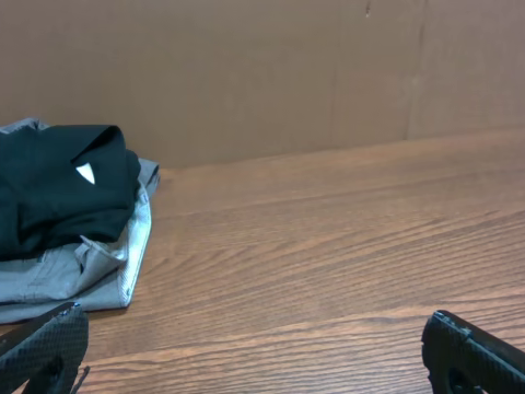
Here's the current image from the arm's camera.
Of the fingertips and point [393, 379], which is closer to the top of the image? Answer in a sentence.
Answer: The fingertips are nearer the top of the image than point [393, 379].
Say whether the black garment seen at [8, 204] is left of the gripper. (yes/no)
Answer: Yes
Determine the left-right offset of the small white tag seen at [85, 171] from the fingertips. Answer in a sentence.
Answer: The lateral move that lines the hand up with the small white tag seen at [85, 171] is 7.6in left.
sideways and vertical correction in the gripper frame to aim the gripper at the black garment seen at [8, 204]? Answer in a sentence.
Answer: The sideways and vertical offset from the gripper's axis to the black garment seen at [8, 204] is 9.1in left and 3.0in down.
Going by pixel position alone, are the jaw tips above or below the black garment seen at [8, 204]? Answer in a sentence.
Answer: In the image, the jaw tips are below the black garment seen at [8, 204].
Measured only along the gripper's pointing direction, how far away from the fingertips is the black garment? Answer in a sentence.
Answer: The fingertips would draw even with the black garment after a forward move of 8.6in.
